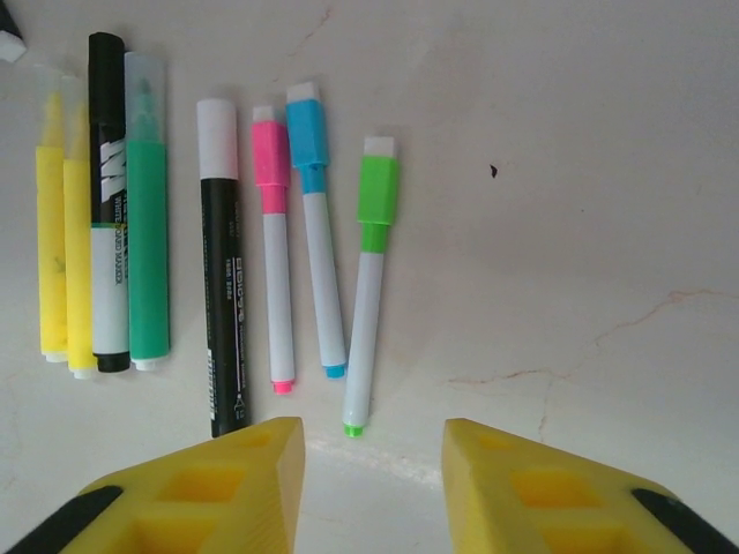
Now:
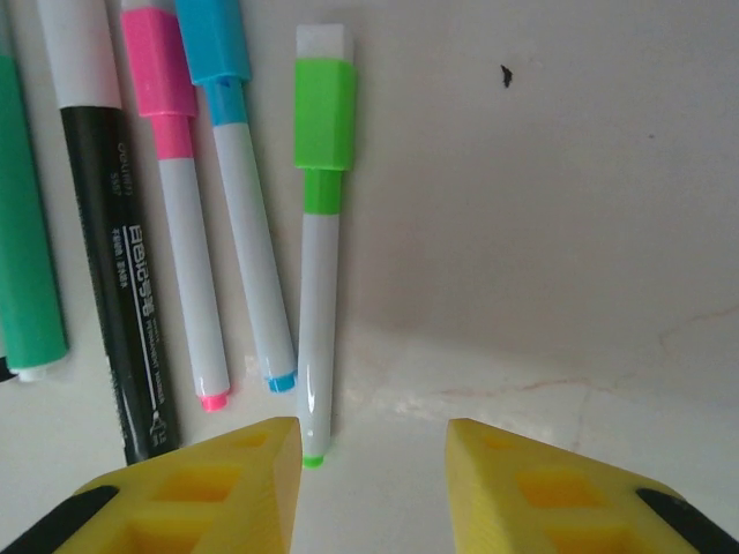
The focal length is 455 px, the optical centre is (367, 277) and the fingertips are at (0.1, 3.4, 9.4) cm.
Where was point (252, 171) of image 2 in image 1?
[325, 224]
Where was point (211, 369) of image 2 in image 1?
[283, 363]
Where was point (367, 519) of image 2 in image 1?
[393, 481]
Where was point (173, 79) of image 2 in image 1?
[279, 163]
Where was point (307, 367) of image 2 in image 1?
[356, 360]
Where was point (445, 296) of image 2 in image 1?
[452, 311]
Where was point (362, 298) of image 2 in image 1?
[396, 313]
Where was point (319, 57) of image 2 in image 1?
[377, 155]
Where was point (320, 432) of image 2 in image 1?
[360, 410]
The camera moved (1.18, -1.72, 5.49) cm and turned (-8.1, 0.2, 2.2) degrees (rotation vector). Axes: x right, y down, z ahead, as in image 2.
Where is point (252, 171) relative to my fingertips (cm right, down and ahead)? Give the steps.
Same point in image 1: (325, 224)
Lens distortion: small
Without the rotation = (325, 224) rotated by (8.1, -0.2, -2.2) degrees = (319, 159)
Shift in x = 319 − 252 = 67 px
Pixels from centre = 319 − 367 = -48 px
Depth = (focal length × move right − pixels from centre × move ahead) ÷ shift = (455 × 1.18 − (-48) × 5.49) ÷ 67 = (536.9 − (-263.52)) ÷ 67 = 800.42 ÷ 67 = 11.9 cm
Right of the camera = (x − centre x) × depth ÷ focal length = (252 − 367) × 11.9 ÷ 455 = -3.0 cm
Down from the camera = (y − centre y) × depth ÷ focal length = (171 − 277) × 11.9 ÷ 455 = -2.8 cm
Offset = (right, down, depth) − fingertips = (-3.0, -2.8, 11.9) − (0.1, 3.4, 9.4) = (-3.1, -6.2, 2.5) cm
Would closing now pinch that exact spot? no
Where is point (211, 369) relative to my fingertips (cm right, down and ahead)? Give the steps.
Same point in image 1: (283, 363)
Lens distortion: small
Without the rotation = (283, 363) rotated by (8.1, -0.2, -2.2) degrees = (285, 301)
Shift in x = 285 − 211 = 74 px
Pixels from centre = 285 − 367 = -82 px
Depth = (focal length × move right − pixels from centre × move ahead) ÷ shift = (455 × 1.18 − (-82) × 5.49) ÷ 74 = (536.9 − (-450.18)) ÷ 74 = 987.08 ÷ 74 = 13.3 cm
Right of the camera = (x − centre x) × depth ÷ focal length = (211 − 367) × 13.3 ÷ 455 = -4.6 cm
Down from the camera = (y − centre y) × depth ÷ focal length = (369 − 277) × 13.3 ÷ 455 = 2.7 cm
Offset = (right, down, depth) − fingertips = (-4.6, 2.7, 13.3) − (0.1, 3.4, 9.4) = (-4.7, -0.7, 3.9) cm
Would closing now pinch that exact spot? no
